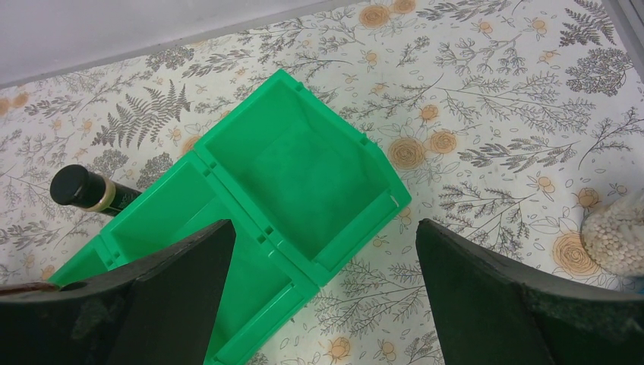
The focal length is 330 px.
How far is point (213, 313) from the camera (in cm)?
12.5
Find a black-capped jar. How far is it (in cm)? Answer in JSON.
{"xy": [81, 189], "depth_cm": 30.6}
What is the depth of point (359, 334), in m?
0.310
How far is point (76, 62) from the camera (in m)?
0.533
